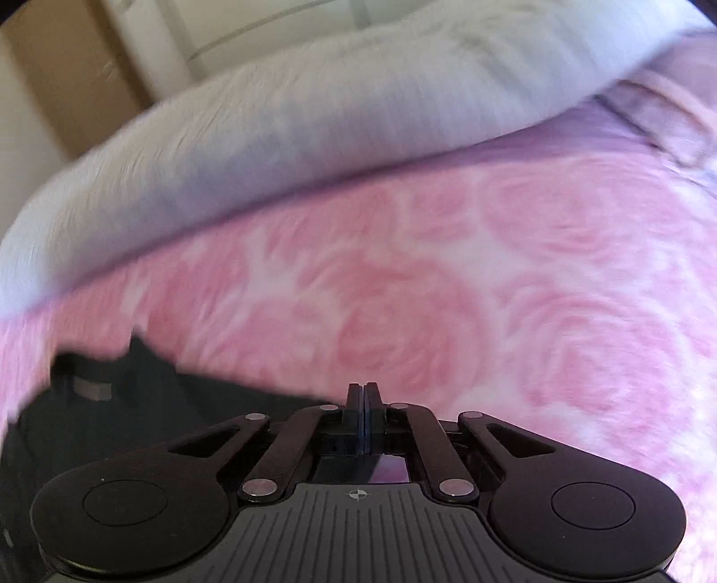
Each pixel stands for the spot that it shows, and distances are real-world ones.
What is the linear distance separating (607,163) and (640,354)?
257mm

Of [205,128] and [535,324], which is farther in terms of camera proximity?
[205,128]

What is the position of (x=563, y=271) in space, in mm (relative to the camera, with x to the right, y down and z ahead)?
(160, -34, 230)

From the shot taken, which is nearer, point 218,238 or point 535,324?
point 535,324

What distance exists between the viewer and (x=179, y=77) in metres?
1.43

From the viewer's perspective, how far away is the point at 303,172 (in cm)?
34.3

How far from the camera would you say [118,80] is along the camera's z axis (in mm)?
1256

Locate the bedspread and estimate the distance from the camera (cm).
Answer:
(448, 292), 25.0 cm

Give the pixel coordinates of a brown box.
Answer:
(75,80)

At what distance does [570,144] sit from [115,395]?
0.61 m

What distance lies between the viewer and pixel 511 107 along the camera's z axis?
0.30 meters

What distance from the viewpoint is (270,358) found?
260 millimetres

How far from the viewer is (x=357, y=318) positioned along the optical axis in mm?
260

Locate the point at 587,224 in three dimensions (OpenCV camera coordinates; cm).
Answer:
(20.7, -8.3, 25.0)

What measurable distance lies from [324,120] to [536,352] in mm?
300

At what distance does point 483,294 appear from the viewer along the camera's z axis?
240 millimetres

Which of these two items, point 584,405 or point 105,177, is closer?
point 584,405

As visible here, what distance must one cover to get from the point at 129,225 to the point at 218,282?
169 mm

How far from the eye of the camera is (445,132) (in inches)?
12.54
